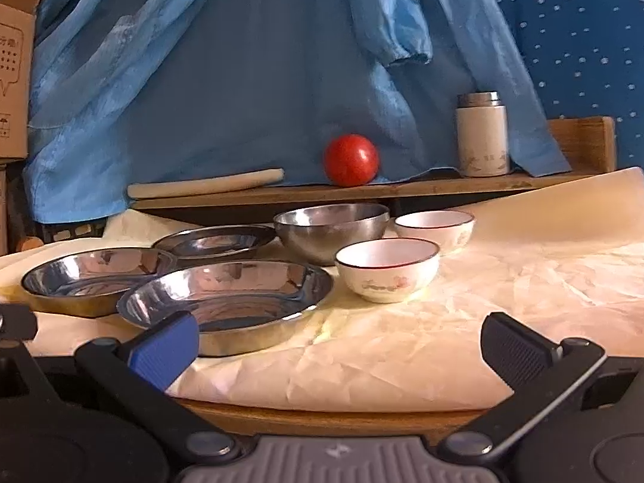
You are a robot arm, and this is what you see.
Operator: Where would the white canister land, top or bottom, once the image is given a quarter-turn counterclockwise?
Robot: top
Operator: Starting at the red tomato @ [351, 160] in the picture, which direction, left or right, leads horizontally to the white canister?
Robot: right
